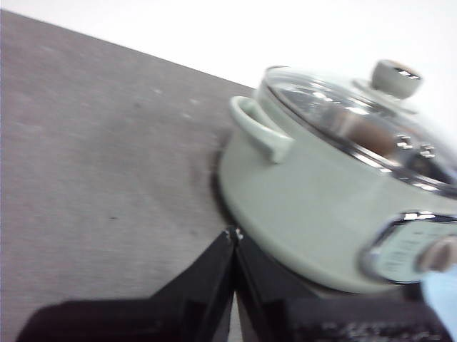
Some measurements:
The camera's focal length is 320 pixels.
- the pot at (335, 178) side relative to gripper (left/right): Right.
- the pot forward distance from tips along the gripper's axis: 11 centimeters.
